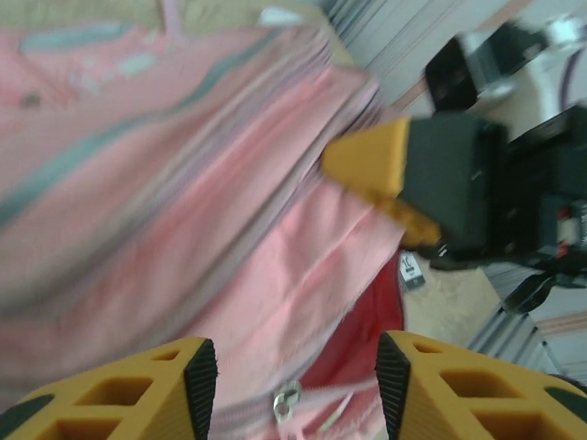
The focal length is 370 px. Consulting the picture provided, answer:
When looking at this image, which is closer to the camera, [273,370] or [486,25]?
[273,370]

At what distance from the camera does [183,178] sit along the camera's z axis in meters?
0.15

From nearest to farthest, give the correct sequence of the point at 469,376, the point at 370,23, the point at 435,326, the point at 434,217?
the point at 469,376
the point at 434,217
the point at 435,326
the point at 370,23

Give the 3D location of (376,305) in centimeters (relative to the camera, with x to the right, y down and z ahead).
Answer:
(5.2, 5.4, 23.2)

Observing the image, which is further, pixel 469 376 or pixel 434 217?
pixel 434 217

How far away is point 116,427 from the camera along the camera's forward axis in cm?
5.7

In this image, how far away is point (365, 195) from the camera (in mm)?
157

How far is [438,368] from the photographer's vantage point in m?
0.07

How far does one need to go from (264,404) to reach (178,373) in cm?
9.7

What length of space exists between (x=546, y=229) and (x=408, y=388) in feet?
0.33

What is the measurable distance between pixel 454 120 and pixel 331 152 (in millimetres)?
54

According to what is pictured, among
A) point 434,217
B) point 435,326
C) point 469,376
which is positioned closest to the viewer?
point 469,376

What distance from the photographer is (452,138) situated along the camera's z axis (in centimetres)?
15.3

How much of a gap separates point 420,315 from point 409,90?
0.48 meters

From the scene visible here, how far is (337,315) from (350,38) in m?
0.84

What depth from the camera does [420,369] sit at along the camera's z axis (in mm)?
70

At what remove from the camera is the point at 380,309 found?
23.0cm

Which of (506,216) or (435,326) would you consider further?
(435,326)

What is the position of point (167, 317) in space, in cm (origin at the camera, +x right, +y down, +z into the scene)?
(-4.8, 3.7, 14.0)

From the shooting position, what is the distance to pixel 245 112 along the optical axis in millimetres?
166

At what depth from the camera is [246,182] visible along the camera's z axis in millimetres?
157

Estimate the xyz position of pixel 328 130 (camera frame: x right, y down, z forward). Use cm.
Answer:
(1.6, -4.0, 16.4)

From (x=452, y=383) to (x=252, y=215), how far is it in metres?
0.10
